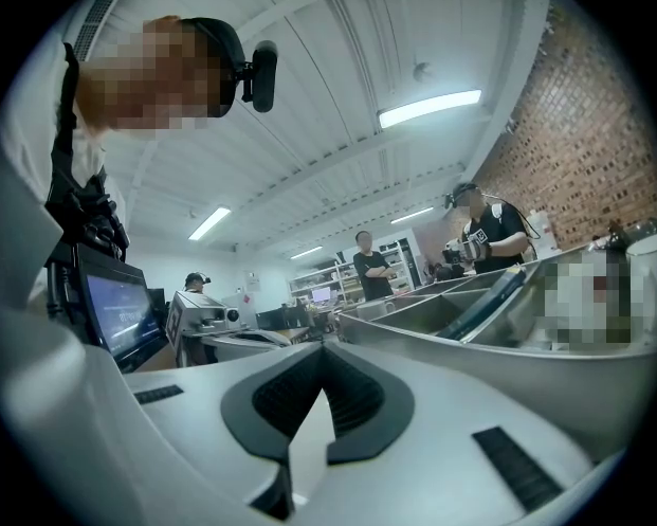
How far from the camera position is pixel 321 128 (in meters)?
1.569

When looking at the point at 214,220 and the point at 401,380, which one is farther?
the point at 214,220

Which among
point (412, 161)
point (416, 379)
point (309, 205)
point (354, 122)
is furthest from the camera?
point (309, 205)

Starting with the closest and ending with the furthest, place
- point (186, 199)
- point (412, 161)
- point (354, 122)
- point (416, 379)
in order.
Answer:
point (416, 379) → point (354, 122) → point (186, 199) → point (412, 161)

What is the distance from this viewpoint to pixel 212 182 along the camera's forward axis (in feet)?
6.122

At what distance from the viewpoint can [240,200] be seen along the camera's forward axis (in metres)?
2.488

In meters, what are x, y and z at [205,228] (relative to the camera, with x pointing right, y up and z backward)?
(-2.100, 0.586, -2.300)

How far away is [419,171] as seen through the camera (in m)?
2.735

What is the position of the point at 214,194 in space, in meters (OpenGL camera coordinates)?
(-1.820, 1.086, -2.096)

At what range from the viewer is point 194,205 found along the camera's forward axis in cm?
215.1

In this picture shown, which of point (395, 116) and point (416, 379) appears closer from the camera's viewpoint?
point (416, 379)

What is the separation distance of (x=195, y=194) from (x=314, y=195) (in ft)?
6.777

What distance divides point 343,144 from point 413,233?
3.263 m

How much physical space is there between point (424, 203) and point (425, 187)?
31.90 inches

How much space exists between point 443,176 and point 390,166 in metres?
1.365

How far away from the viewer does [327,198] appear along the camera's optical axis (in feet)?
10.236

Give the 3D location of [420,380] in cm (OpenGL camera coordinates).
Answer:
(4.5, -5.8, -6.3)

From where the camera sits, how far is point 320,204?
3285 mm

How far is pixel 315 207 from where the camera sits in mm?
3366

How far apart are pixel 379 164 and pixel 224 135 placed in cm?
231.4

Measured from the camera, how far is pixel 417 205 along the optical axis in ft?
13.097

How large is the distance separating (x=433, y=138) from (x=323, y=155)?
5.859 ft
